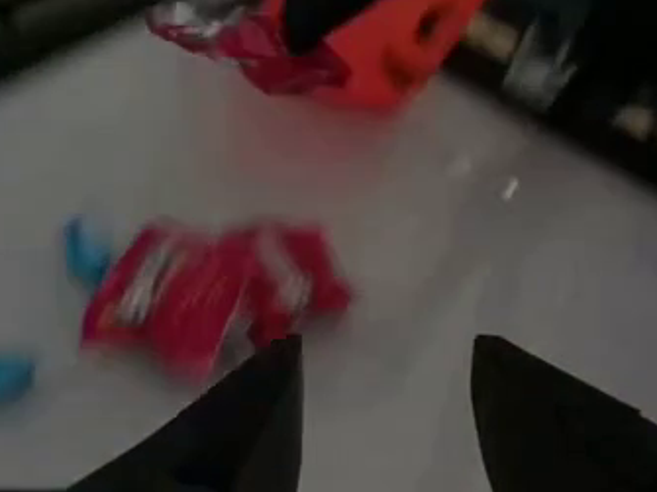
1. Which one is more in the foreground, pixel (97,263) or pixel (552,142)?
pixel (97,263)
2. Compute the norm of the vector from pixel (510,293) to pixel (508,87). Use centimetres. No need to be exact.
27
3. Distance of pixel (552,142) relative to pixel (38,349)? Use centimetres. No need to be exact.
49
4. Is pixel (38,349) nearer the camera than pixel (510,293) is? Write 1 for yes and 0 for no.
1
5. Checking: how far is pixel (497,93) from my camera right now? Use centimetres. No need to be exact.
62
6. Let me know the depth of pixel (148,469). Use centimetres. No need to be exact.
6
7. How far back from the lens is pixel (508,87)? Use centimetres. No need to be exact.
62
